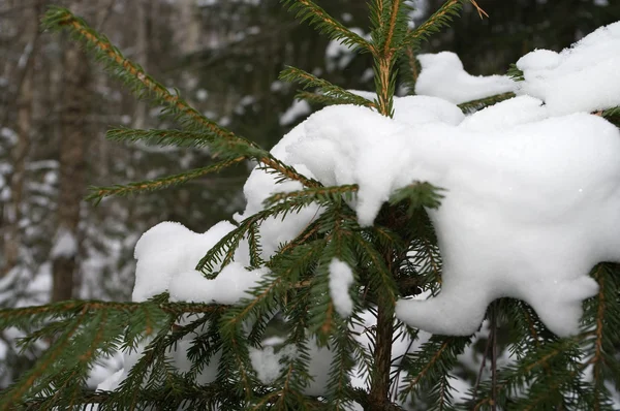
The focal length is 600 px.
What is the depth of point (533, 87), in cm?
65.6
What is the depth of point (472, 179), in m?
0.537
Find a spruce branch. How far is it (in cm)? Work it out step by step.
Position in the image: (159, 90)
Endpoints: (45, 13), (314, 185)
Size in the image = √((314 − 45)² + (185 − 13)²) = 319 px
Actual size ≈ 28.0 cm
Distance from the camera = focal length × actual size ÷ size in the image = 600 × 28.0 ÷ 319 = 52.7 cm
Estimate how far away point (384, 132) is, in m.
0.581
